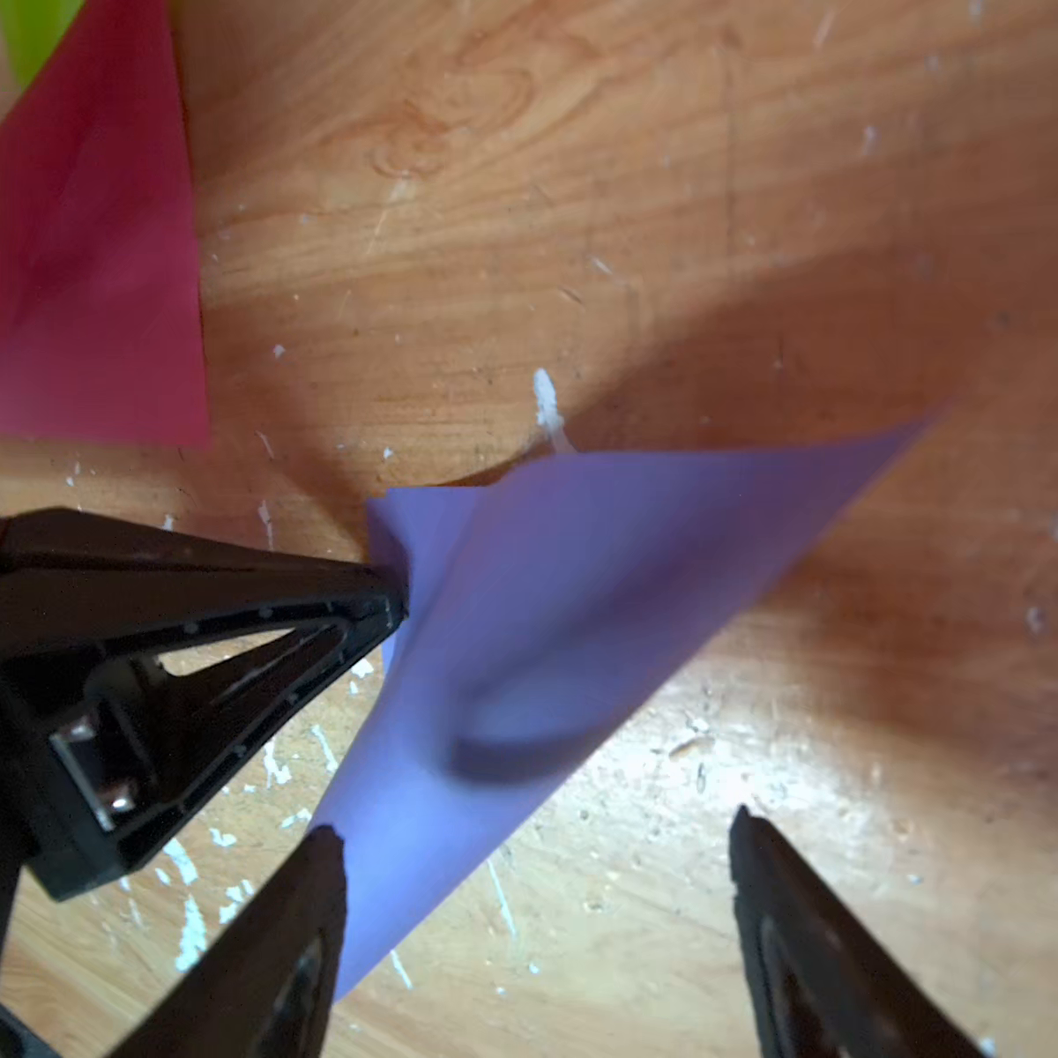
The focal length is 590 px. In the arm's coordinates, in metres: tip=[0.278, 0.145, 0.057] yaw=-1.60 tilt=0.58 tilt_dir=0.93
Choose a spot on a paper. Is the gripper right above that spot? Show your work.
Paper: at (84, 358)
Where the gripper would land: (638, 732)
Gap right in the picture ≈ -0.214 m
Gap up in the picture ≈ 0.086 m
Picture right, in the arm's axes = (cos(yaw), sin(yaw)) = (cos(-1.60), sin(-1.60)) = (-0.029, -1.000)
Picture up, in the arm's axes = (-sin(yaw), cos(yaw)) = (1.000, -0.029)
Move = gap right × picture right + gap up × picture up = -0.214 × (-0.029, -1.000) + 0.086 × (1.000, -0.029) = (0.092, 0.212) m
Goal = tip + move = (0.278, 0.145) + (0.092, 0.212) = (0.370, 0.357) m
Distance to move = √(0.092² + 0.212²) = 0.231 m
Lined up (within 0.02 m)? 0.231 ≥ 0.02, so no
